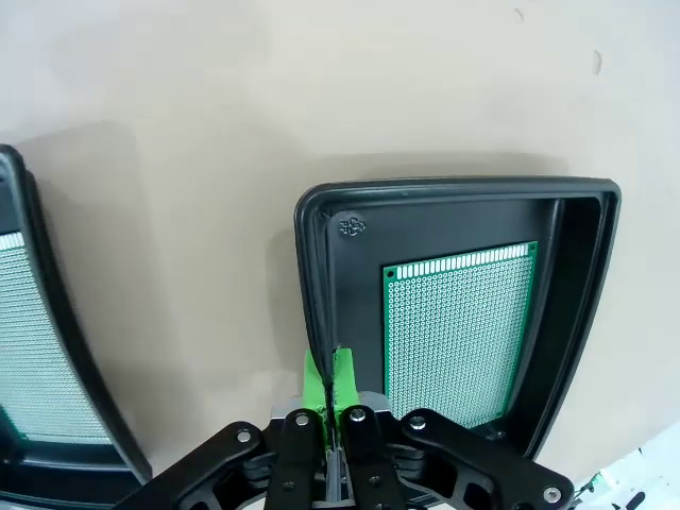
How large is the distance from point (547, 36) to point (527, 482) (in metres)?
0.168

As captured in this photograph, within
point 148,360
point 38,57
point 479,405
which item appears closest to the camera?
point 38,57

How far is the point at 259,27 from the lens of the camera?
11.0 centimetres

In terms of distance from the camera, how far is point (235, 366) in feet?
0.523

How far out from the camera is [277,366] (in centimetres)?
16.5

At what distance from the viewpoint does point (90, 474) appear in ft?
0.537

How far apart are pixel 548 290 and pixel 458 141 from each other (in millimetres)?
87

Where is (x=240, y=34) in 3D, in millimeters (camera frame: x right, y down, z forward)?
(-32, -75, 110)

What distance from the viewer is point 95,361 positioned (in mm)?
143

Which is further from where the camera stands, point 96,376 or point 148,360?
point 148,360

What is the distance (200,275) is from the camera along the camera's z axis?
0.140m

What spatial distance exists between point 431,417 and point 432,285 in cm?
6.7

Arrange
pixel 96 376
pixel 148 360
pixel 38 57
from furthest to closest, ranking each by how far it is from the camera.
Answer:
pixel 148 360
pixel 96 376
pixel 38 57

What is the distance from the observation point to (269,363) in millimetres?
163

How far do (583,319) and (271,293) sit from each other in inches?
5.64

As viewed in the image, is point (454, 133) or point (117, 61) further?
point (454, 133)

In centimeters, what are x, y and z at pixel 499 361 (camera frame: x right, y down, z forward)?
(8.5, 5.3, 18.4)

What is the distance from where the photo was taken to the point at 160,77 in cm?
10.9

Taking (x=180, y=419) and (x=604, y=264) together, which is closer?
(x=604, y=264)

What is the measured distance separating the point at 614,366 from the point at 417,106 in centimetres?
26.4

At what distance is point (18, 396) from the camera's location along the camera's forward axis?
13.9cm

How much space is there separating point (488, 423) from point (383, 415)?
132mm

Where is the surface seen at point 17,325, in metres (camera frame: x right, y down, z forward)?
(-0.143, 0.029, 0.126)
